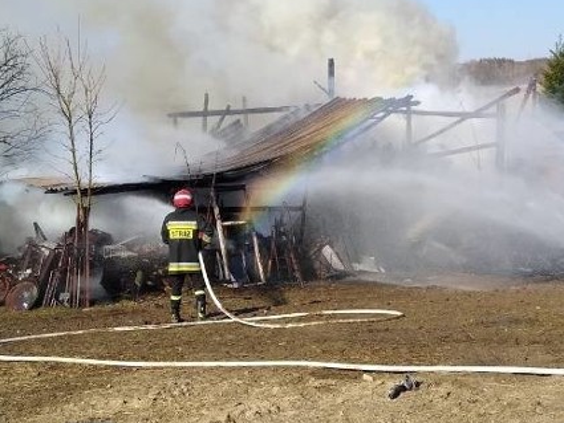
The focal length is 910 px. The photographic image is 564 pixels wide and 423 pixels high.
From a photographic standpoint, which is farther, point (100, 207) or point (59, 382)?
point (100, 207)

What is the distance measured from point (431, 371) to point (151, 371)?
8.60ft

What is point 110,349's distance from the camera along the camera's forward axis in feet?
32.5

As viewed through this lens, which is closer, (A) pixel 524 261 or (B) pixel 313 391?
(B) pixel 313 391

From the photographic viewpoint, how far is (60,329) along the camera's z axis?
37.8 ft

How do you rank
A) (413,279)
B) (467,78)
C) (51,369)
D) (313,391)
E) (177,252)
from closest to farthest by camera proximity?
(313,391)
(51,369)
(177,252)
(413,279)
(467,78)

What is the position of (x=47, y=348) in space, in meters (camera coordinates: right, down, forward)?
(-2.56, 1.49, 10.12)

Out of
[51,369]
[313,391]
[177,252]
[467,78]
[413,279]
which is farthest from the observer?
[467,78]

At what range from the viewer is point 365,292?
46.0ft

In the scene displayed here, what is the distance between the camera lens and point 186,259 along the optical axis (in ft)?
38.6

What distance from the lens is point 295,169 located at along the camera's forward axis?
15.9 metres

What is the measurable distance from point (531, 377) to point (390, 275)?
8.33 m

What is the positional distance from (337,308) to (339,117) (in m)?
5.85

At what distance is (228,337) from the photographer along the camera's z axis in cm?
1042

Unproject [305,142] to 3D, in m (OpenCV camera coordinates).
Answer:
(0.43, -1.23, 16.15)

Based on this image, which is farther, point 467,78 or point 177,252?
point 467,78

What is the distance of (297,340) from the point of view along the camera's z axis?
9.96 meters

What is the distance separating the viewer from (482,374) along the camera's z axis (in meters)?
7.95

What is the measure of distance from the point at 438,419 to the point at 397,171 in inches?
459

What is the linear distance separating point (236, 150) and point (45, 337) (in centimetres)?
933

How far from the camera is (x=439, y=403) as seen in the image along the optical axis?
7.12 metres

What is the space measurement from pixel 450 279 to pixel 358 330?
18.1 ft

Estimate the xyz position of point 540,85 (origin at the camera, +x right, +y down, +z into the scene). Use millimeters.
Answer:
(13186, -6416, 45515)
